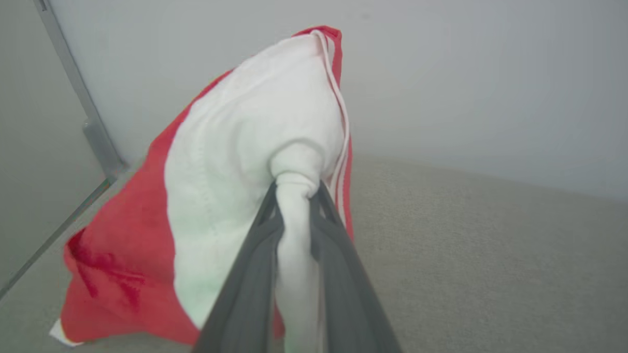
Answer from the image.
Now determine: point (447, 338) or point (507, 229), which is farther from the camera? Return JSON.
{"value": "point (507, 229)"}

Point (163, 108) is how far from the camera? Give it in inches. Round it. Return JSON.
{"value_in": 23}

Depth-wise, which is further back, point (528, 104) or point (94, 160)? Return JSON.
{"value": "point (94, 160)"}

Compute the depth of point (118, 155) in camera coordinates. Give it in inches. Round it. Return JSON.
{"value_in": 27}

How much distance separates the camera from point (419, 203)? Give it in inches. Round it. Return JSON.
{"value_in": 13}

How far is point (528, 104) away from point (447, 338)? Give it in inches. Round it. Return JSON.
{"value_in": 17}

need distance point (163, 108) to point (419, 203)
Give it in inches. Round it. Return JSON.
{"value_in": 23}

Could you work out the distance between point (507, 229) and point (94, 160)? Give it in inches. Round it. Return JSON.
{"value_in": 33}

